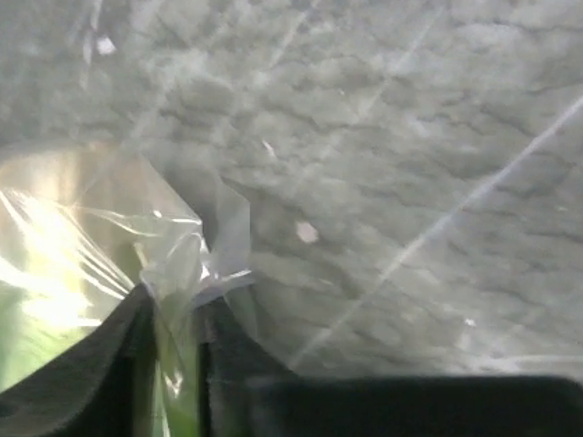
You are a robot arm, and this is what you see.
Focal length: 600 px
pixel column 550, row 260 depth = 6.5 inches
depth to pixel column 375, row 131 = 7.2 inches
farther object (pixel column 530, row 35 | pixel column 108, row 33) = pixel column 108, row 33
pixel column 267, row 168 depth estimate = 8.0 inches
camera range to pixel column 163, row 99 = 8.7 inches
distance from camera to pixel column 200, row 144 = 8.5 inches
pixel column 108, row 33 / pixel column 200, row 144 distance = 2.5 inches
